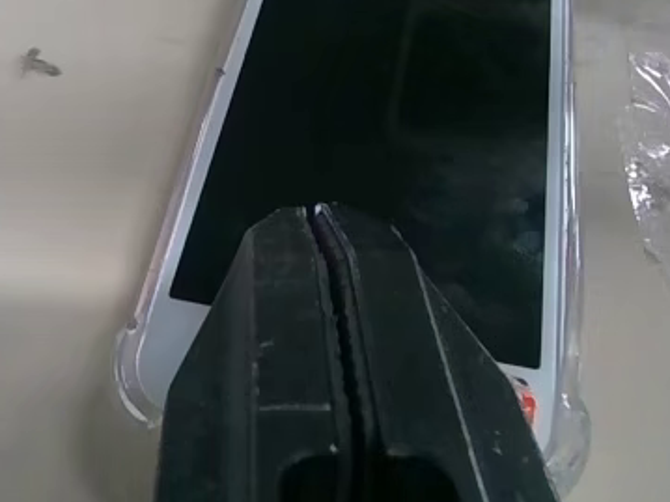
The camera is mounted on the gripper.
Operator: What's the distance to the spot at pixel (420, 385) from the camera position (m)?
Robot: 0.065
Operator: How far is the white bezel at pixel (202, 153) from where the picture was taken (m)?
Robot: 0.114
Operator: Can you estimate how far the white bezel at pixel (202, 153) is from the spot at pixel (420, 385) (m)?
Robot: 0.062
